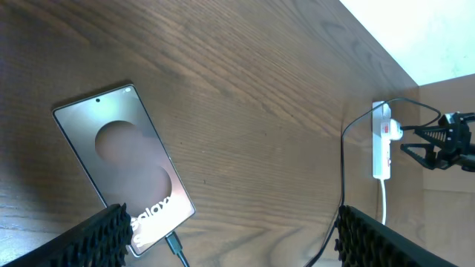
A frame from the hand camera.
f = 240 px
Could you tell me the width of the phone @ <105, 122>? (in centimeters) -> 7.5 centimeters or so.
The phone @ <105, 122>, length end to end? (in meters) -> My estimate is 0.158 meters.
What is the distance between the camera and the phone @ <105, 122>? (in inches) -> It's 9.1 inches away.
